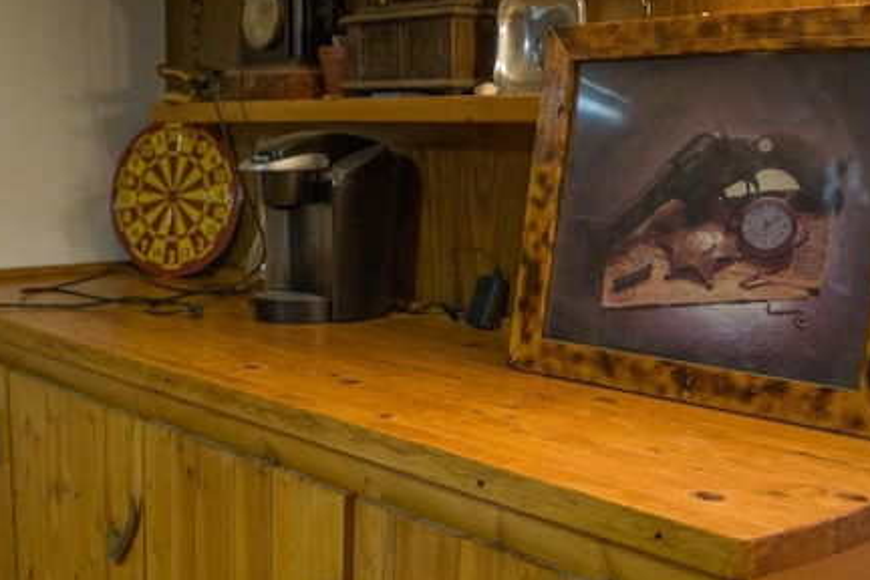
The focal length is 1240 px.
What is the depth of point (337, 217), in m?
2.20
